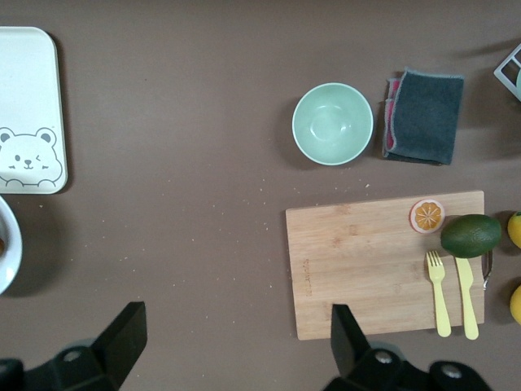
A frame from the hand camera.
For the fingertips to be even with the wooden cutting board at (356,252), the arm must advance 14.2 inches.
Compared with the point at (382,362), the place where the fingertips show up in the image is higher.
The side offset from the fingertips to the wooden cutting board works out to 6.9 inches right.
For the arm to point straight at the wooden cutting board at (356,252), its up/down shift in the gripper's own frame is 3.1 inches down.
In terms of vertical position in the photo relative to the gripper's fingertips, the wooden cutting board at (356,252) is further up.
